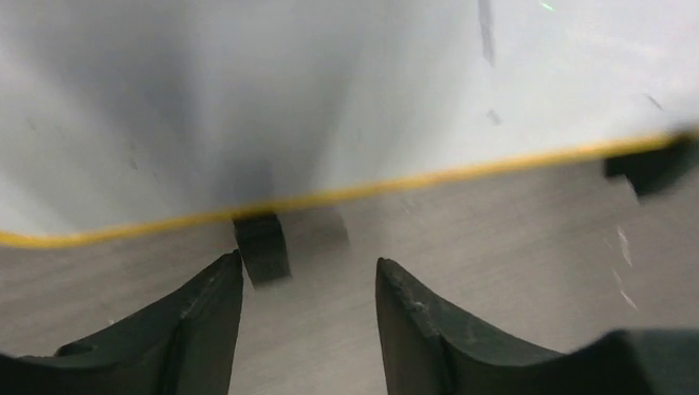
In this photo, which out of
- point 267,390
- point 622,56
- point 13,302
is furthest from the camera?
point 267,390

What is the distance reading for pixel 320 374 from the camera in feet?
0.589

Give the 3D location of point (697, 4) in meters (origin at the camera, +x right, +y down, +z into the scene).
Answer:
(0.072, -0.040, 0.102)

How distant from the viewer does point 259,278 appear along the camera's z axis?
0.140 meters

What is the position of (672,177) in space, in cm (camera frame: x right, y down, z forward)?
(10.8, -0.6, 16.1)

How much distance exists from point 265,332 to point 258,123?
0.324ft

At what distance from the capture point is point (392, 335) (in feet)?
0.368

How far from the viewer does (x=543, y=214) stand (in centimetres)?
18.1

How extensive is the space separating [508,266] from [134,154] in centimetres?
14.5

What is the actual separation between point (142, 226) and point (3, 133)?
0.149ft

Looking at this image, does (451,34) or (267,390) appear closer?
(451,34)

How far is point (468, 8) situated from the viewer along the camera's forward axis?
8.7 centimetres

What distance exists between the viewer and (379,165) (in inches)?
4.87

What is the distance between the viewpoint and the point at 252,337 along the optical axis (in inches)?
6.65

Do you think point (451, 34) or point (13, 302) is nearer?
point (451, 34)

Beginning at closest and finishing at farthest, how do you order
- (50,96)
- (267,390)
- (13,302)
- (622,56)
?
(50,96) → (622,56) → (13,302) → (267,390)

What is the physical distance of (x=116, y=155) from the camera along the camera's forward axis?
0.315ft

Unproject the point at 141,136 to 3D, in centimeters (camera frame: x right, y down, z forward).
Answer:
(-4.4, -1.3, 9.3)

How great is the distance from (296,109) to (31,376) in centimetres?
7.0

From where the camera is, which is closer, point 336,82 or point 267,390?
point 336,82

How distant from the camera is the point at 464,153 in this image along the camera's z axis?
129mm

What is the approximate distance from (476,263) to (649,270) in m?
0.079

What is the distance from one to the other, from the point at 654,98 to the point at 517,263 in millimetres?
79
